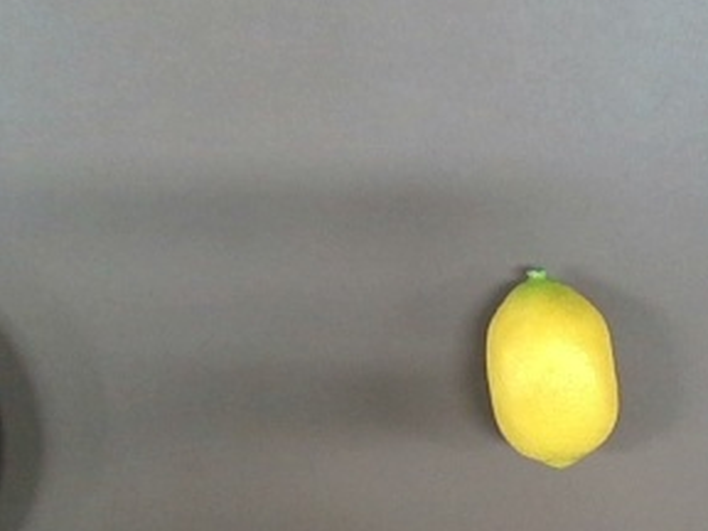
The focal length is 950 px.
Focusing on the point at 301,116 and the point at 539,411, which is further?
the point at 301,116

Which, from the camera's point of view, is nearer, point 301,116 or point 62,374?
point 301,116

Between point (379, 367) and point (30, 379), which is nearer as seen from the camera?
point (379, 367)

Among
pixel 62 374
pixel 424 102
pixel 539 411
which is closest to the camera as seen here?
pixel 539 411

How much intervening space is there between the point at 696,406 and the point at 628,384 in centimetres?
3.6

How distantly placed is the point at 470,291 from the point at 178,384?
0.529 ft

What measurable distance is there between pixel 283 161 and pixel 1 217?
0.493 ft

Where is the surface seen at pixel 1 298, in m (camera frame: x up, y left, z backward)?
(-0.018, 0.179, -0.525)

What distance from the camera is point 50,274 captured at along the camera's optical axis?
0.517 m

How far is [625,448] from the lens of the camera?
1.528 ft

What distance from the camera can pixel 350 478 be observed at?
0.500 metres

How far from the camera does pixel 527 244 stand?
1.512 feet

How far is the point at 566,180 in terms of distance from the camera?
0.452 meters

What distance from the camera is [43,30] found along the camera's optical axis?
497mm

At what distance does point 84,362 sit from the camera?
20.52 inches

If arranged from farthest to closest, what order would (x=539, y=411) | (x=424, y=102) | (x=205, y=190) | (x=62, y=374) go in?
(x=62, y=374), (x=205, y=190), (x=424, y=102), (x=539, y=411)

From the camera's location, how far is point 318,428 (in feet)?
1.639

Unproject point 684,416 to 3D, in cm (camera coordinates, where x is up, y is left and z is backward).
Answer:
(-7.6, -16.5, -45.6)

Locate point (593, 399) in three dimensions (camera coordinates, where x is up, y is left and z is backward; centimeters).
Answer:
(-5.9, -10.5, -40.7)

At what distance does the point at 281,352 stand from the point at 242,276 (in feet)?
0.142

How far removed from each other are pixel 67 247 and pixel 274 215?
0.109 m

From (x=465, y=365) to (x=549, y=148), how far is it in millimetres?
116

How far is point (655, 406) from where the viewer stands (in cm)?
45.9
